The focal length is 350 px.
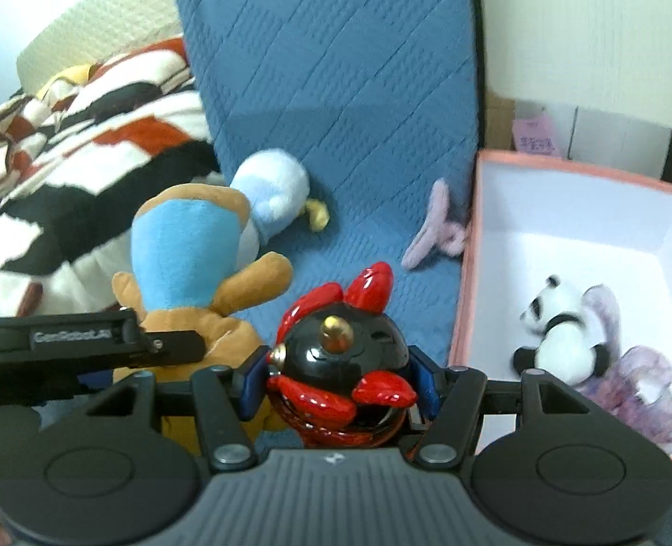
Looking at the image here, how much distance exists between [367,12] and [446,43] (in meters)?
0.09

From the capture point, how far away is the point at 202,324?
0.20m

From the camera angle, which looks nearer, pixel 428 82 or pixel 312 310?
pixel 312 310

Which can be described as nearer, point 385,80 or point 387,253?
point 385,80

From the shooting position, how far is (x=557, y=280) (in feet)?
0.93

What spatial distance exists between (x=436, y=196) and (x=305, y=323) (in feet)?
0.99

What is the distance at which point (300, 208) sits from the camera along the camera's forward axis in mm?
437

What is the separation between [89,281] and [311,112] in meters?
0.34

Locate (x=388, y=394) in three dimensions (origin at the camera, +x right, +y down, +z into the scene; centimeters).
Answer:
(1.5, 3.5, 9.5)

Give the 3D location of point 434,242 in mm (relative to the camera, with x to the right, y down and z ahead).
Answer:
(113, -35, 384)

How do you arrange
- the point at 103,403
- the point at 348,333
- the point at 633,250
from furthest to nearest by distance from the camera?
the point at 633,250, the point at 348,333, the point at 103,403

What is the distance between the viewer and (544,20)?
237 millimetres

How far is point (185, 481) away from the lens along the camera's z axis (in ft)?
0.15

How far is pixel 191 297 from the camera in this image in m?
0.20

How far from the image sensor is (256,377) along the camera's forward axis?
102 mm

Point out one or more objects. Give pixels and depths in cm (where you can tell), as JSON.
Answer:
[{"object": "panda", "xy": [562, 331], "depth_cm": 25.4}, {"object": "cushion", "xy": [330, 94], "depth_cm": 35.6}, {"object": "figurine", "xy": [340, 359], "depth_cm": 10.2}, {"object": "purple tuft", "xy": [633, 393]}]

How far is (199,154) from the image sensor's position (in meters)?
0.49

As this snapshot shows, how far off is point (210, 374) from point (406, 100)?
0.33 m
